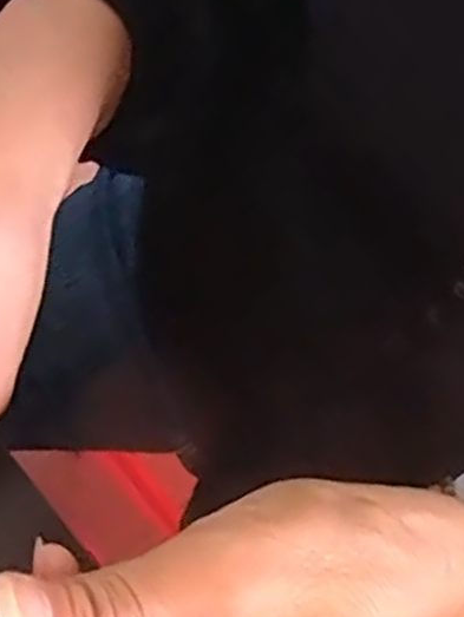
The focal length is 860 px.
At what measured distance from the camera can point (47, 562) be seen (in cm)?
19.4

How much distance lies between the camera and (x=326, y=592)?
0.181 meters

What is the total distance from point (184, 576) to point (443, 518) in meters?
0.074

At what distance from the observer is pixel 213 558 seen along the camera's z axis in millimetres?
176

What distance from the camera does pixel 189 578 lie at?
0.568 ft

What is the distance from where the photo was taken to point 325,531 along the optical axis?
189 mm

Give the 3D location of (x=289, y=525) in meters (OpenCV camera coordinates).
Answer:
(0.013, 0.047, 0.186)

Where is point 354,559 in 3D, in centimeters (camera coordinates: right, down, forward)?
(2.7, 5.6, 19.0)

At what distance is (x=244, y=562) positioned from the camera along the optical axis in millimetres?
176

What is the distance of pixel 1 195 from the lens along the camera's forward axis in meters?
0.213

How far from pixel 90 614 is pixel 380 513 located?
0.244ft

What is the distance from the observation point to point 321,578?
0.598 feet

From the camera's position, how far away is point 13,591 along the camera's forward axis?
15.5 centimetres

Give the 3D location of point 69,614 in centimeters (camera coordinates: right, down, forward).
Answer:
(-3.2, 6.1, 16.4)
